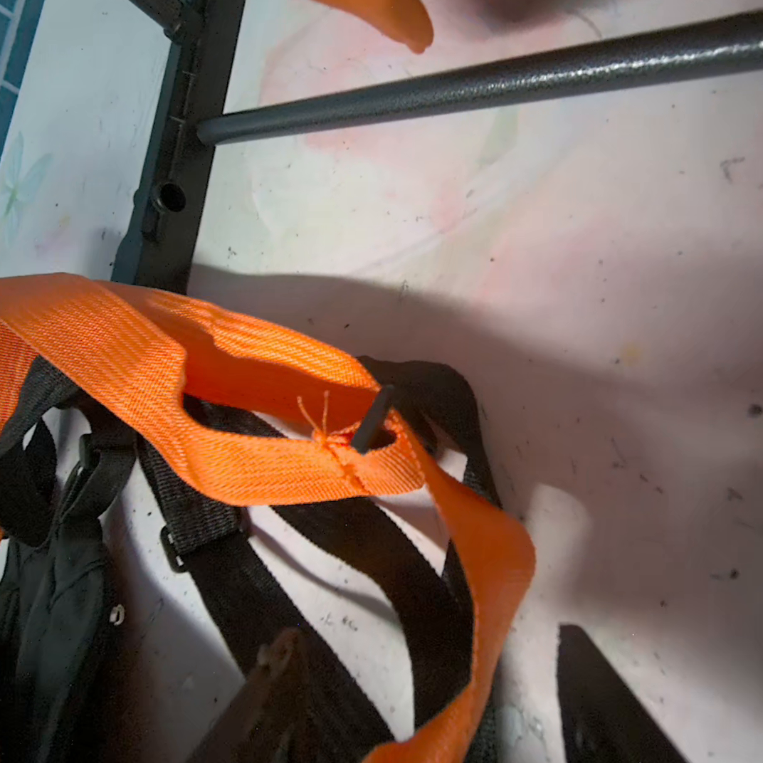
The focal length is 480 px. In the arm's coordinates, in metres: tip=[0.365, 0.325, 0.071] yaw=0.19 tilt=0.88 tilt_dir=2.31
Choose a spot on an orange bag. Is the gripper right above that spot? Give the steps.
Orange bag: at (144, 345)
Going straight down, the gripper lands at: (520, 603)
Offset right in the image ~ -0.134 m
Offset up in the image ~ 0.081 m
Image right, in the arm's axes = (cos(yaw), sin(yaw)) = (cos(0.19), sin(0.19)) = (0.982, 0.189)
Image up, in the arm's axes = (-sin(yaw), cos(yaw)) = (-0.189, 0.982)
Move = offset right * image right + offset up * image up = -0.134 * (0.982, 0.189) + 0.081 * (-0.189, 0.982) = (-0.147, 0.054) m
Goal = tip + move = (0.365, 0.325) + (-0.147, 0.054) = (0.218, 0.379) m
Length of the move = sqrt((-0.147)**2 + 0.054**2) = 0.157 m
Lined up (within 0.02 m)? 0.157 >= 0.02, so no
